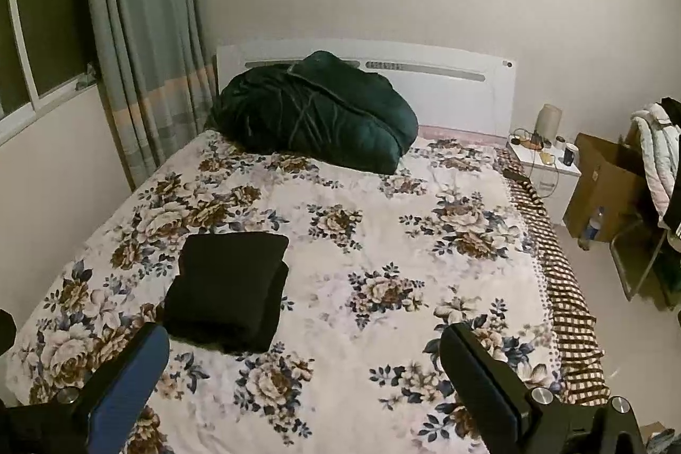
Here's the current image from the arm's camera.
Prompt: Is the separate black garment at [224, 298] narrower than 63 cm or not? True or false?
Response: True

Prompt: Does the separate black garment at [224, 298] need moving right or left to be centred horizontally in the frame?
Response: Right

